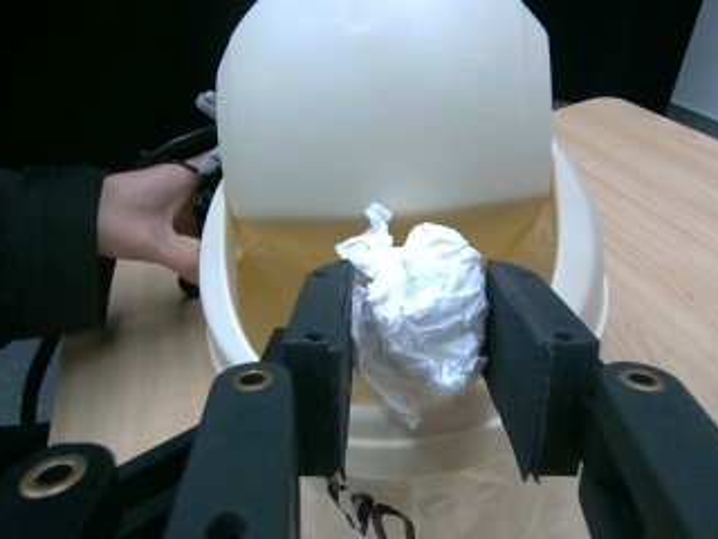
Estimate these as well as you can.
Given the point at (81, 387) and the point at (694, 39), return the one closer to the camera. the point at (81, 387)
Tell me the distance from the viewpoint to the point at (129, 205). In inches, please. 11.3 inches
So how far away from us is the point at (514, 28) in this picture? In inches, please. 4.5 inches
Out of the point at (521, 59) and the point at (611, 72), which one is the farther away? the point at (611, 72)
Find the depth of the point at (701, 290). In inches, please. 12.4 inches
